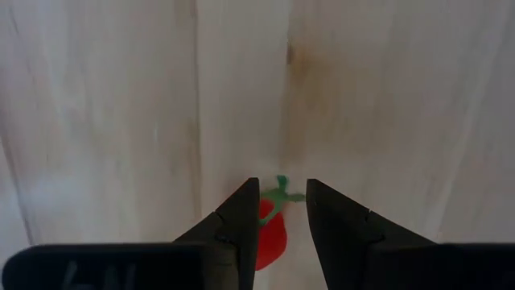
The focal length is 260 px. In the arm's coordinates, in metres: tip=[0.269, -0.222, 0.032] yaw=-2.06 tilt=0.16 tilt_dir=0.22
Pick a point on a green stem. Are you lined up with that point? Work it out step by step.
Green stem: pixel (283, 193)
Where the gripper would land: (284, 164)
Offset right in the picture ≈ 0.000 m
Offset up in the picture ≈ -0.018 m
Picture right, in the arm's axes = (cos(yaw), sin(yaw)) = (cos(-2.06), sin(-2.06)) = (-0.470, -0.883)
Picture up, in the arm's axes = (-sin(yaw), cos(yaw)) = (0.883, -0.470)
Move = offset right × picture right + offset up × picture up = 0.000 × (-0.470, -0.883) + (-0.018) × (0.883, -0.470) = (-0.016, 0.008) m
Goal = tip + move = (0.269, -0.222) + (-0.016, 0.008) = (0.253, -0.214) m
Length of the move = √((-0.016)² + 0.008²) = 0.018 m
Lined up (within 0.02 m)? 0.018 < 0.02, so yes
